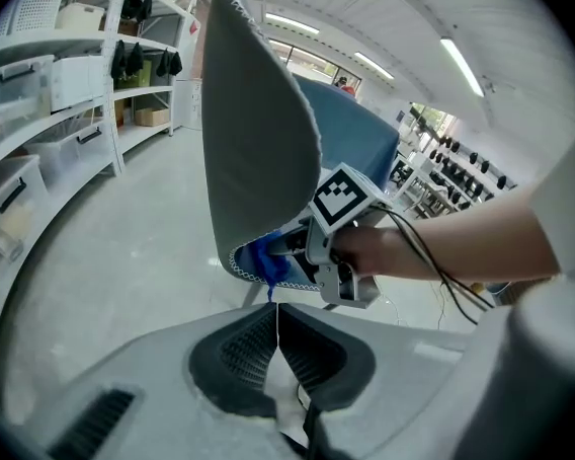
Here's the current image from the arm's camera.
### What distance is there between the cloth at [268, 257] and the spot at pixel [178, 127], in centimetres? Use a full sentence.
A string stretched from the cloth at [268, 257] to the spot at pixel [178, 127] would measure 263.0 cm.

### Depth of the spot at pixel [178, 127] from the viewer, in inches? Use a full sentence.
From the viewpoint of this photo, the spot at pixel [178, 127] is 66.4 in away.

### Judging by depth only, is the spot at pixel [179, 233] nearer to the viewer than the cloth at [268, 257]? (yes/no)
No

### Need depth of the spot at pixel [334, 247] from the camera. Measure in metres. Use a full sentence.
Relative to the camera, the spot at pixel [334, 247] sits at a depth of 0.176 m.

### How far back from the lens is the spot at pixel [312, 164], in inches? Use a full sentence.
From where the picture was taken, the spot at pixel [312, 164] is about 3.7 in away.

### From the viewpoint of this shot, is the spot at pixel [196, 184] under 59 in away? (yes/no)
Yes

